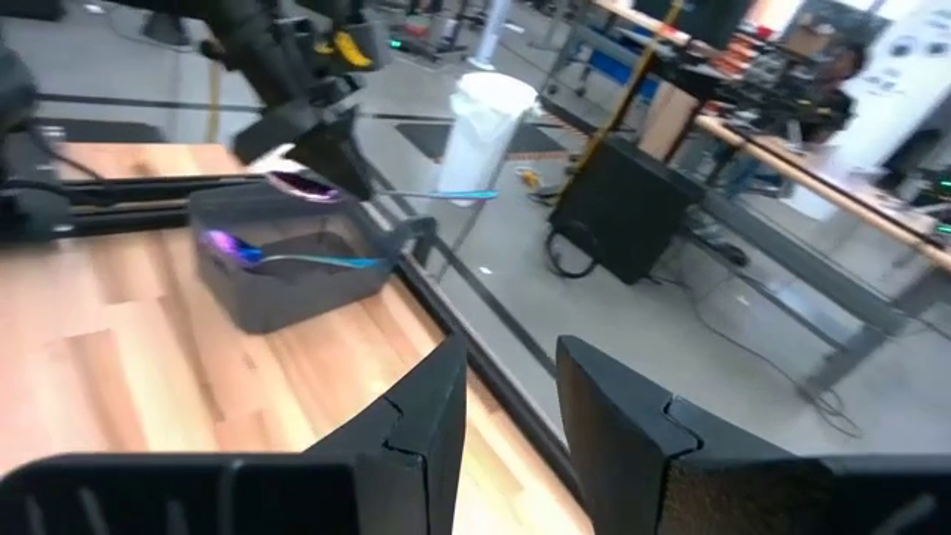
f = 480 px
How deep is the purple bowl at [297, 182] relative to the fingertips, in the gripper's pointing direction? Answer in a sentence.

The remaining forward travel before the fingers are even with the purple bowl at [297, 182] is 32.6 cm.

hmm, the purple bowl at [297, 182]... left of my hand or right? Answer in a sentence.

Relative to the gripper, the purple bowl at [297, 182] is on the left.

